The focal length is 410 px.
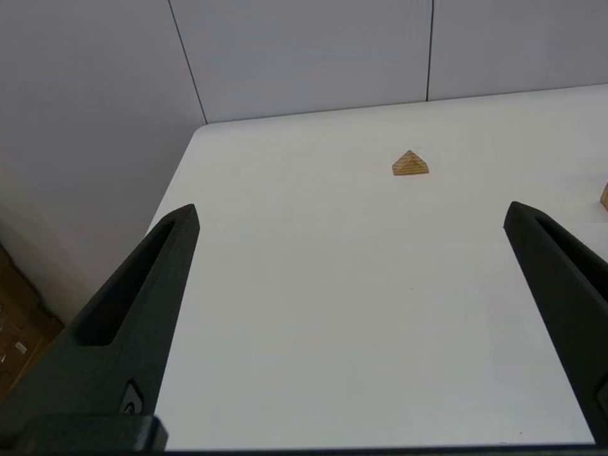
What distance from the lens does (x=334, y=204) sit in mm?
517

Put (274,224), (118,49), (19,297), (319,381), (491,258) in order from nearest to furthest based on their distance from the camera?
(319,381) → (491,258) → (274,224) → (118,49) → (19,297)

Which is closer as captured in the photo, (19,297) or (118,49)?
(118,49)

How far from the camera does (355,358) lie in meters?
0.35

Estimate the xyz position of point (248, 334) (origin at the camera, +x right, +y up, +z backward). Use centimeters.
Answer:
(-5.1, -10.0, -38.4)

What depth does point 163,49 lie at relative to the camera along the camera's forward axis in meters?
0.67

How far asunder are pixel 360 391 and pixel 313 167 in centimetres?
34.3

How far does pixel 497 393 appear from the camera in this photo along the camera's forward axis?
30.8cm

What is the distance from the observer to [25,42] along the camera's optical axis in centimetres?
66.9

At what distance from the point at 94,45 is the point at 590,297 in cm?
76.8

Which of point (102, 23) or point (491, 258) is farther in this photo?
point (102, 23)

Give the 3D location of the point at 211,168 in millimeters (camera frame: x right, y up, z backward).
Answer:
(-138, 90, -623)

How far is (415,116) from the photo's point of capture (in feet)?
2.19

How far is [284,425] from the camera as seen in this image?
0.31 meters

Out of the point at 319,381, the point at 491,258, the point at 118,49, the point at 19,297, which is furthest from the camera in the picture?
the point at 19,297

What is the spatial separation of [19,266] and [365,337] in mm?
1061

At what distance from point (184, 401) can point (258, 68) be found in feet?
1.75

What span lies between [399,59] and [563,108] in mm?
276

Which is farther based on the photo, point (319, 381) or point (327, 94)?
point (327, 94)

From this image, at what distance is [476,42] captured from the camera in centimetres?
64.2

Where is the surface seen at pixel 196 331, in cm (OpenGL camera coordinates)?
(-10.2, -9.9, -39.5)

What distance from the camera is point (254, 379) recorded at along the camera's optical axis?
34.8 cm

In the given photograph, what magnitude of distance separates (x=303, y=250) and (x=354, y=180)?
0.14 metres
